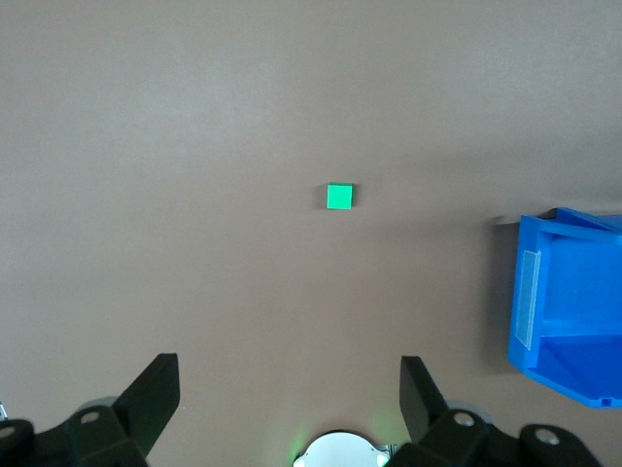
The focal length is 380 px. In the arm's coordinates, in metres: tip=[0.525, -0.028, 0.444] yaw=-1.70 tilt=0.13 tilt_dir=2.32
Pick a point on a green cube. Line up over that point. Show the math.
Green cube: at (340, 192)
Going straight down, the gripper lands at: (331, 222)
Error right in the image ~ 0.016 m
Error up in the image ~ 0.050 m
Image right, in the arm's axes = (cos(yaw), sin(yaw)) = (cos(-1.70), sin(-1.70)) = (-0.129, -0.992)
Image up, in the arm's axes = (-sin(yaw), cos(yaw)) = (0.992, -0.129)
Move = error right * image right + error up * image up = 0.016 * (-0.129, -0.992) + 0.050 * (0.992, -0.129) = (0.048, -0.022) m
Goal = tip + move = (0.525, -0.028) + (0.048, -0.022) = (0.573, -0.050) m
Distance to move = sqrt(0.048**2 + (-0.022)**2) = 0.053 m
Lined up before moving (within 0.02 m)? 0.053 >= 0.02, so no
